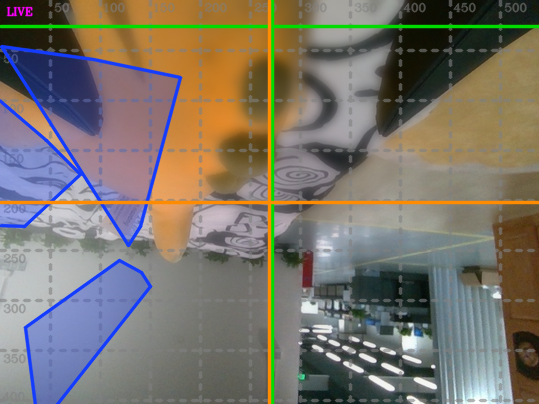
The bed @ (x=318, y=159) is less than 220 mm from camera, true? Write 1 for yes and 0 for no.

0

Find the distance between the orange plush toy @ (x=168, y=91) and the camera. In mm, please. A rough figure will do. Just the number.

132

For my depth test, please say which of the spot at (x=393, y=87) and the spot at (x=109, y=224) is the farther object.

spot at (x=109, y=224)

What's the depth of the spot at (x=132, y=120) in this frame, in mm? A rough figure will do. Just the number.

153

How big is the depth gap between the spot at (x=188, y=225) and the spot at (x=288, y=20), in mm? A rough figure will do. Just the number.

161

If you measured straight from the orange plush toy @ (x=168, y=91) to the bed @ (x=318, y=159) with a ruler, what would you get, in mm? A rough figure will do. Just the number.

307

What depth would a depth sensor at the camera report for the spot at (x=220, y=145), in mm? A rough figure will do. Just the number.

136

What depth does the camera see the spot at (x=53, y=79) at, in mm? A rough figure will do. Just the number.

83

